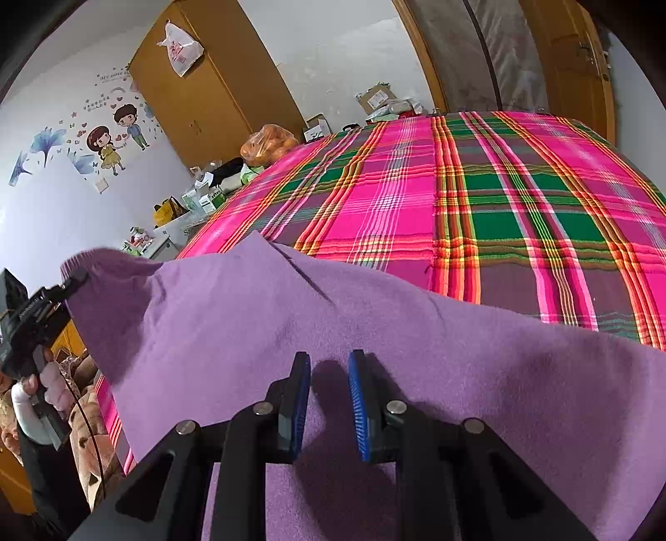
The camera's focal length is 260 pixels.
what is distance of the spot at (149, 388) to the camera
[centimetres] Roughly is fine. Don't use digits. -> Seventeen centimetres
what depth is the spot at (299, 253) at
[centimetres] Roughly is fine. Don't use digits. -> Twenty-one centimetres
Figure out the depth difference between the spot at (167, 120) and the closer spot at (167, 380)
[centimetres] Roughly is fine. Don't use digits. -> One hundred thirteen centimetres
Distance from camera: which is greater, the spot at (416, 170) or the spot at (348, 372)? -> The spot at (416, 170)
